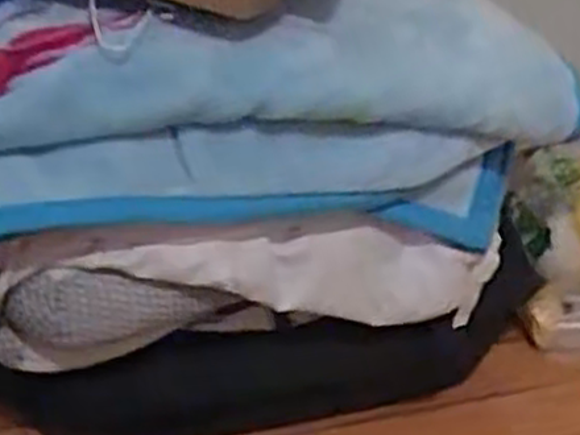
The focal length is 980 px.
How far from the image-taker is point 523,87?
97.2cm

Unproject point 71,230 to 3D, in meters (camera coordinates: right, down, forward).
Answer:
(-0.194, 0.011, 0.871)

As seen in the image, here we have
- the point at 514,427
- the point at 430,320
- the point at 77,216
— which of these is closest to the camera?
the point at 77,216

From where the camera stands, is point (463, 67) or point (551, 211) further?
point (551, 211)

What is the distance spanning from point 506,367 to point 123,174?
0.660m

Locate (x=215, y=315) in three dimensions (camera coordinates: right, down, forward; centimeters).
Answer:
(-7.8, 10.3, 103.1)

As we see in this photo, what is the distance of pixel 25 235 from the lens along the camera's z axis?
849 millimetres

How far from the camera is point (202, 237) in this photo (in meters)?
0.913

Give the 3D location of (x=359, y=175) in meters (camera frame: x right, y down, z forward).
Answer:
(0.067, -0.040, 0.955)

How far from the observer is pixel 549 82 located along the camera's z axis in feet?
3.187

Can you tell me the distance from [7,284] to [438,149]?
0.432 meters

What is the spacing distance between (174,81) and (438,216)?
12.56 inches

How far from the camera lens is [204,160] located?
0.891m

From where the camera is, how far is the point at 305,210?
3.169 feet

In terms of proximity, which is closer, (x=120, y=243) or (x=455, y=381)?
(x=120, y=243)

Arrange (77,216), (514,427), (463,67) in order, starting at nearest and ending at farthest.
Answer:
(77,216) < (463,67) < (514,427)

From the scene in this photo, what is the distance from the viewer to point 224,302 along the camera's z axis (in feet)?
3.270

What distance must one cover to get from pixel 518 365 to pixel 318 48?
0.594 m

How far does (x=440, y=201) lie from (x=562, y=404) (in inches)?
16.80

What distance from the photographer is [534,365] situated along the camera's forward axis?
4.327 feet

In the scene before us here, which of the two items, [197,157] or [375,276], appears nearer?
[197,157]

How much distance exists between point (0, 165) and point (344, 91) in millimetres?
326

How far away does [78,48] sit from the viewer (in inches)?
34.56
